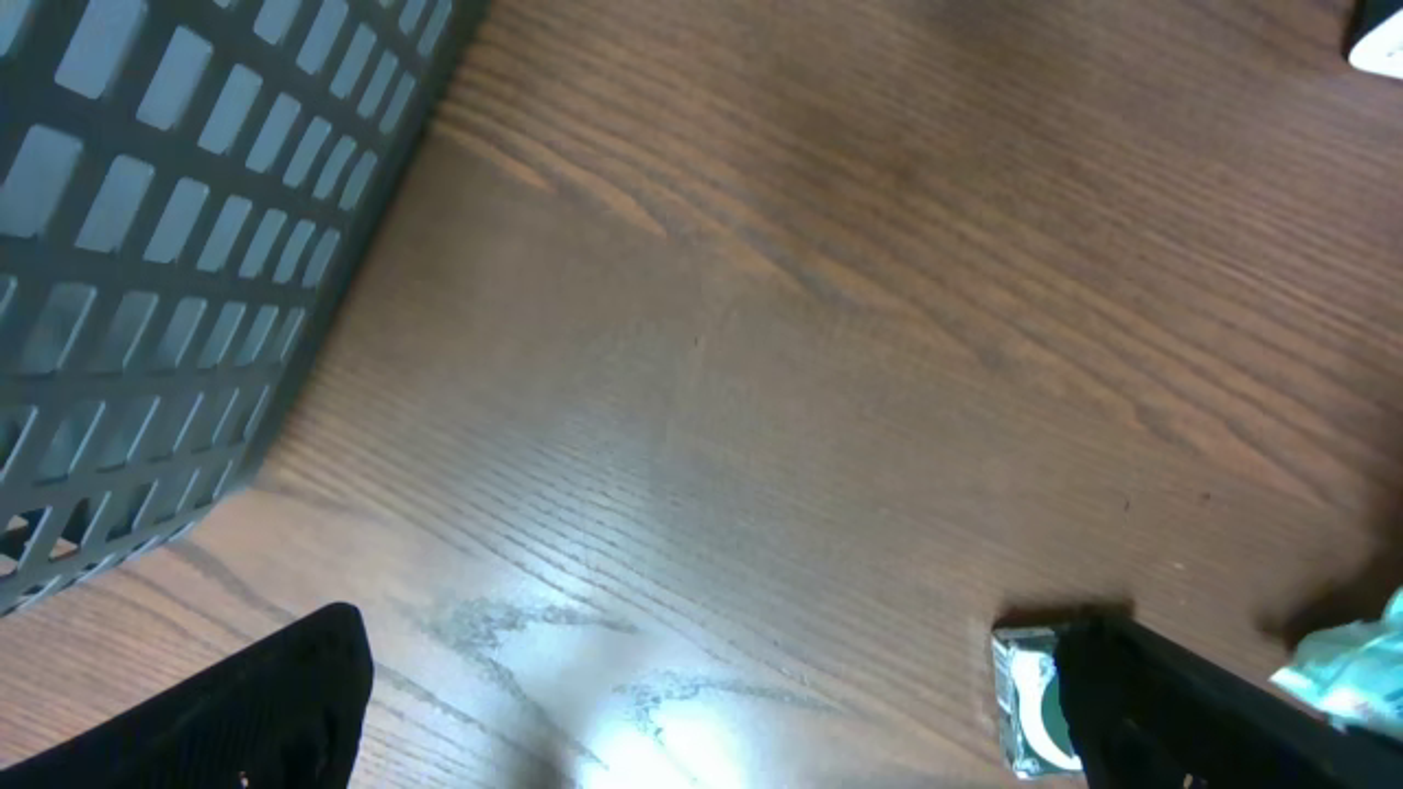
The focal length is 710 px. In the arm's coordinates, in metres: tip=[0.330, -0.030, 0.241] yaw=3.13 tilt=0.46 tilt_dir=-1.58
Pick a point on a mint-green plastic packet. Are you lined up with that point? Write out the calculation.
Mint-green plastic packet: at (1342, 676)
Where the gripper would land: (705, 468)
Gap right in the picture ≈ 0.287 m
Gap up in the picture ≈ -0.089 m
Picture right, in the arm's axes = (cos(yaw), sin(yaw)) = (cos(3.13), sin(3.13)) = (-1.000, 0.012)
Picture up, in the arm's axes = (-sin(yaw), cos(yaw)) = (-0.012, -1.000)
Move = gap right · picture right + gap up · picture up = 0.287 · (-1.000, 0.012) + (-0.089) · (-0.012, -1.000) = (-0.286, 0.092) m
Target = tip + move = (0.330, -0.030) + (-0.286, 0.092) = (0.044, 0.062) m
Length of the move = √((-0.286)² + 0.092²) = 0.300 m
Lined up (within 0.02 m)? 0.300 ≥ 0.02, so no
